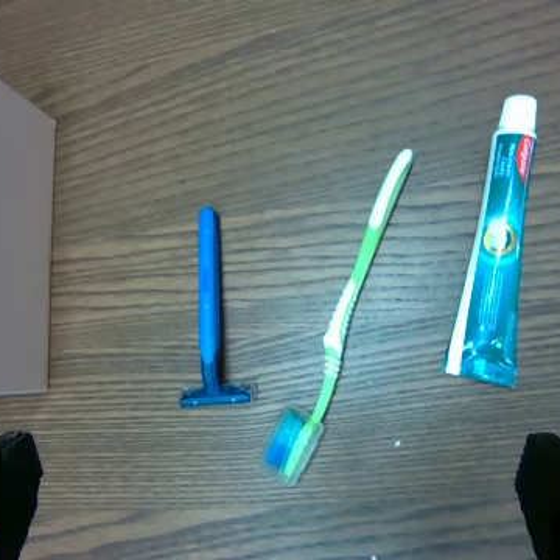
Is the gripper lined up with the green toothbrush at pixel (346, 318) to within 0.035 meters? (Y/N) N.
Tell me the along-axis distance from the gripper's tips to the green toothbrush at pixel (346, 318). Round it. 0.16 meters along the approach axis.
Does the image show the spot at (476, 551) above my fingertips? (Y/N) N.
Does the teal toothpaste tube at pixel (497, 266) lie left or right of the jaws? Right.
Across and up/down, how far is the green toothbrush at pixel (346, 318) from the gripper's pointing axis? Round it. Move the gripper 0.04 meters right and 0.06 meters down.
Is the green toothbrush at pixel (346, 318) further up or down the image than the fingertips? In the image, the green toothbrush at pixel (346, 318) appears further up.
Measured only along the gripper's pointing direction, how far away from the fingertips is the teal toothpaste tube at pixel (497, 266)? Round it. Still 0.15 meters.
